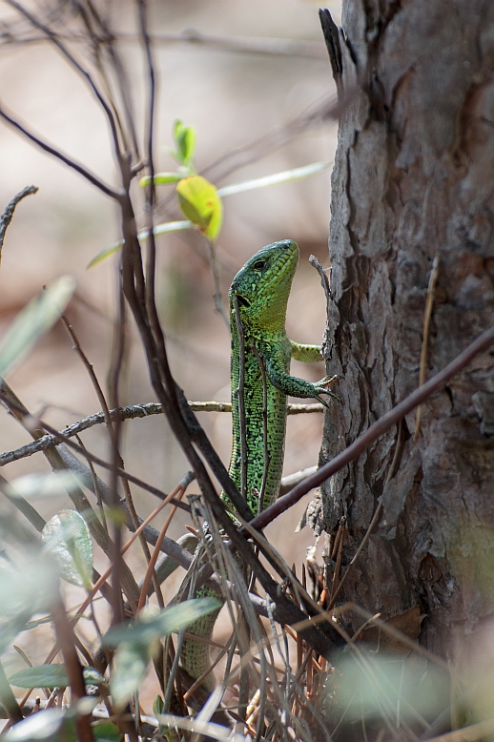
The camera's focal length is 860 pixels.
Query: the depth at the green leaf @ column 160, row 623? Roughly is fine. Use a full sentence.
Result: The green leaf @ column 160, row 623 sits 19 centimetres from the camera.
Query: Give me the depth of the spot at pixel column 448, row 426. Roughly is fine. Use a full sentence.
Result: The camera sees the spot at pixel column 448, row 426 at a depth of 23 centimetres.
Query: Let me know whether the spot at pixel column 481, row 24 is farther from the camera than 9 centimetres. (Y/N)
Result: Y
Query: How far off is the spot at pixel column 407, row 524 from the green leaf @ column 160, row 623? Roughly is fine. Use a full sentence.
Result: Going straight from the green leaf @ column 160, row 623 to the spot at pixel column 407, row 524 covers 9 centimetres.
